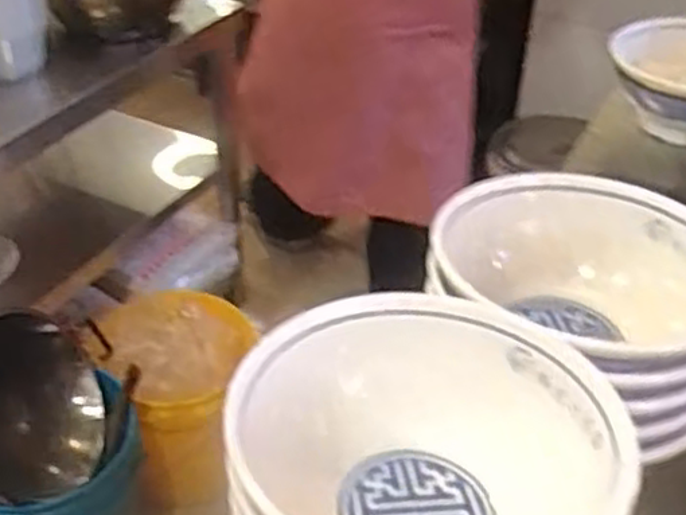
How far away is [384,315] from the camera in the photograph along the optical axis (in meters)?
0.528

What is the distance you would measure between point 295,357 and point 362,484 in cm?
8.2

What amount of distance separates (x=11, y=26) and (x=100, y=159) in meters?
0.320

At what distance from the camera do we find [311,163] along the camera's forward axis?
2.029 meters

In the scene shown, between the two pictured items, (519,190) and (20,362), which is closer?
(519,190)

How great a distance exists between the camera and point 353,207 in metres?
2.039

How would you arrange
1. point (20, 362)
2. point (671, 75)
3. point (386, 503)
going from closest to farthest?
point (386, 503)
point (671, 75)
point (20, 362)

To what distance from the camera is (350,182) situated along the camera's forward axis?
6.549 ft

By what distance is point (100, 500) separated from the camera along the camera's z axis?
1.248 metres

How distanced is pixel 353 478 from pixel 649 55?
0.811m

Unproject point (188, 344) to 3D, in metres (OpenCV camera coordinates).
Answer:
(-0.287, 0.160, 1.591)

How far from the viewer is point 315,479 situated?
0.507 meters

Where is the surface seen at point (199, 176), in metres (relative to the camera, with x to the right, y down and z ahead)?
(-0.301, -0.168, 1.781)

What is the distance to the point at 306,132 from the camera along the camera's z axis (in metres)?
1.964

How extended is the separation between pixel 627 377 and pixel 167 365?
1131 millimetres

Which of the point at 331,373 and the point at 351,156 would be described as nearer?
the point at 331,373

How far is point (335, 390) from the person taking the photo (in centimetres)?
51.5

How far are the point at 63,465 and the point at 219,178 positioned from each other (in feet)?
2.249

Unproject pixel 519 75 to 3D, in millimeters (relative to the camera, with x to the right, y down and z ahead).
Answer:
(449, -475, 2332)

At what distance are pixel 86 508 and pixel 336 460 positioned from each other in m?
0.861

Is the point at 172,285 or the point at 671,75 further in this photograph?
the point at 172,285

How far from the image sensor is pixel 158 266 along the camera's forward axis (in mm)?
1774

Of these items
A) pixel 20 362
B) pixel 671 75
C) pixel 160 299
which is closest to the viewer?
pixel 671 75
